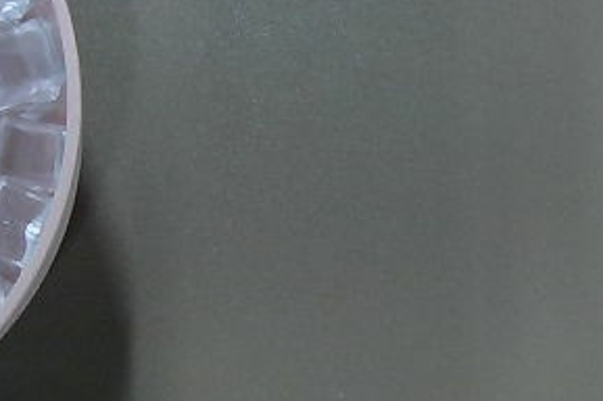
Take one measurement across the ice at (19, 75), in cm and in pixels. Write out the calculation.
Real size ≈ 2.4 cm
Edges: (11, 25), (25, 105)
Apparent size = sqrt((25 - 11)^2 + (105 - 25)^2) = 81 px
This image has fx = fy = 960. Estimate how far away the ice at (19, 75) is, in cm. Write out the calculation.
Depth = focal length * real size / apparent size = 960 * 2.4 / 81 = 28.4 cm
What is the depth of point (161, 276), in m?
0.36
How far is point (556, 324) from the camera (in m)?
0.37
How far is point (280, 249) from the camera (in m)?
0.36
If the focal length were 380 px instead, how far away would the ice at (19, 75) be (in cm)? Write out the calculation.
Depth = focal length * real size / apparent size = 380 * 2.4 / 81 = 11.3 cm
